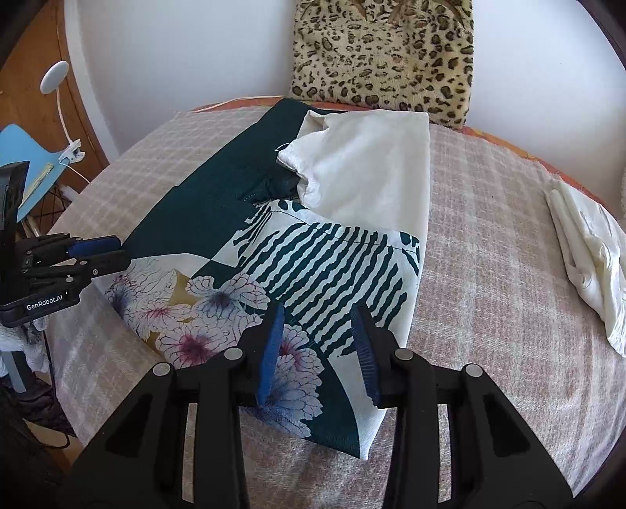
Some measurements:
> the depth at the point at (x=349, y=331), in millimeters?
Roughly 132 mm.
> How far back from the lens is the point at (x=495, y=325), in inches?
4.9 in, roughly.
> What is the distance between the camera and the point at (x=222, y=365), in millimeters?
Roughly 69 mm from the viewpoint.
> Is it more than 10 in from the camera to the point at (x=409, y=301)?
no
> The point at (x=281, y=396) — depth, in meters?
The point at (x=281, y=396) sits about 0.107 m away.
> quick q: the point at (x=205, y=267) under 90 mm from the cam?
no
